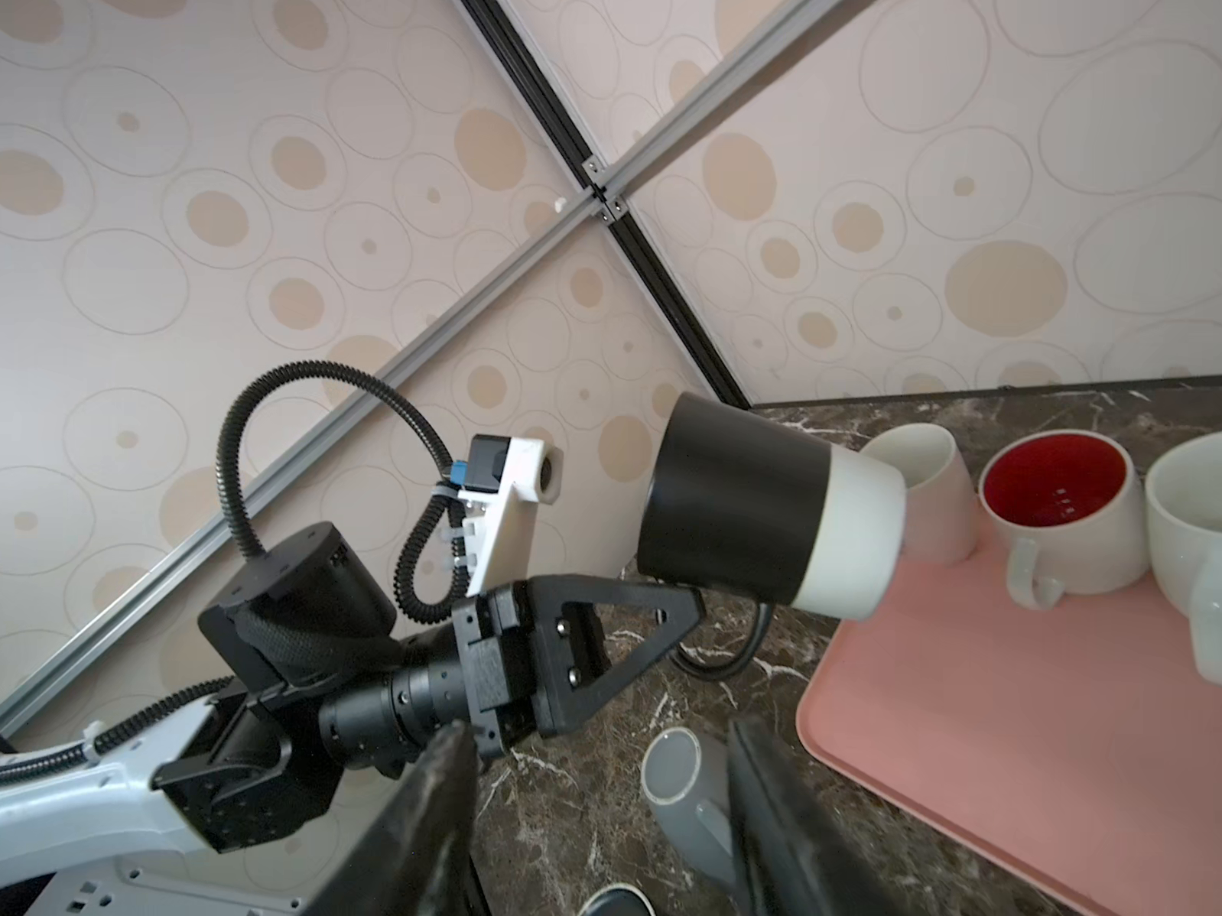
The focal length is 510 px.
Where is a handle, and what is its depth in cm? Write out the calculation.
Pixel: (1037, 594)
Edge pixels: (1011, 549), (1048, 609)
Span in pixels = √((1048 - 1011)² + (609 - 549)²) = 70 px
True span ≈ 5.2 cm
Depth = focal length × true span / span in pixels = 510 × 5.2 / 70 = 37.9 cm
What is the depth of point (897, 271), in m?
0.59
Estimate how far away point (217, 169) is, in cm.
58.3
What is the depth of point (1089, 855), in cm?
28.3
